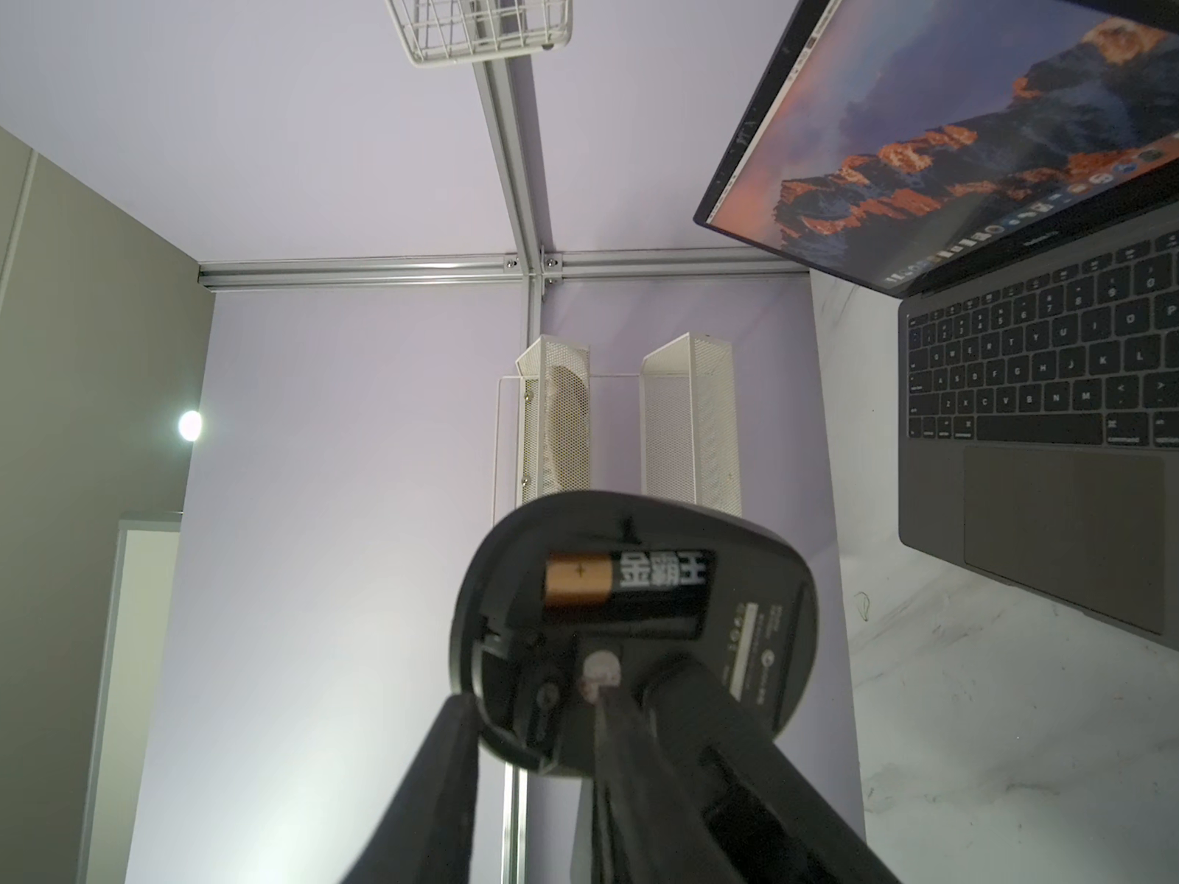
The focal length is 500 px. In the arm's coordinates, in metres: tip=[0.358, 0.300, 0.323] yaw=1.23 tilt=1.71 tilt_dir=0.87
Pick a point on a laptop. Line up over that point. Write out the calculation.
Laptop: pixel (995, 158)
Spot straight below the gripper: (536, 714)
Offset right in the image ≈ 0.232 m
Offset up in the image ≈ -0.171 m, after correcting for the viewing angle (in raw pixels, the point is above the landing spot)
Image right, in the arm's axes = (cos(yaw), sin(yaw)) = (cos(1.23), sin(1.23)) = (0.334, 0.942)
Image up, in the arm's axes = (-sin(yaw), cos(yaw)) = (-0.942, 0.334)
Move = offset right × image right + offset up × image up = 0.232 × (0.334, 0.942) + (-0.171) × (-0.942, 0.334) = (0.239, 0.161) m
Goal = tip + move = (0.358, 0.300) + (0.239, 0.161) = (0.597, 0.461) m
Distance to move = √(0.239² + 0.161²) = 0.288 m
Lined up already (within 0.02 m)? 0.288 ≥ 0.02, so no
